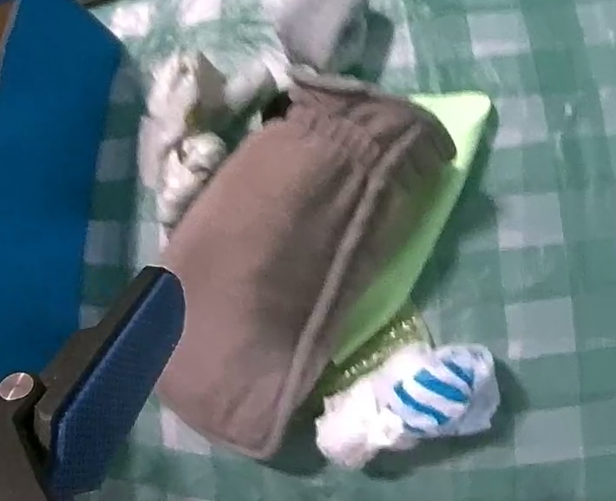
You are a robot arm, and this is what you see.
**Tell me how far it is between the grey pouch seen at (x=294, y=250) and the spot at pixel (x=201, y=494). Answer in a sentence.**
Going straight from the grey pouch seen at (x=294, y=250) to the spot at pixel (x=201, y=494) covers 17.9 cm.

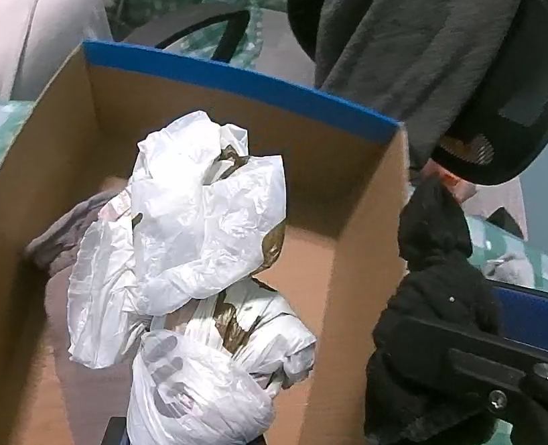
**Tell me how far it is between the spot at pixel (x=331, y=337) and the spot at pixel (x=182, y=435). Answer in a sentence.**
Going straight from the spot at pixel (x=331, y=337) to the spot at pixel (x=182, y=435) covers 20.9 cm.

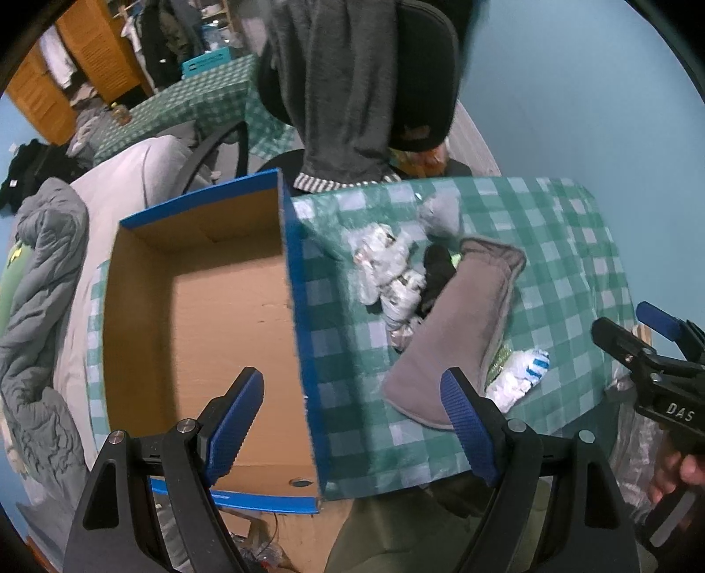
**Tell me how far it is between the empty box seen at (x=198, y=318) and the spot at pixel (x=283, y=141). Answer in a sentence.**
Going straight from the empty box seen at (x=198, y=318) to the spot at pixel (x=283, y=141) covers 129.7 cm.

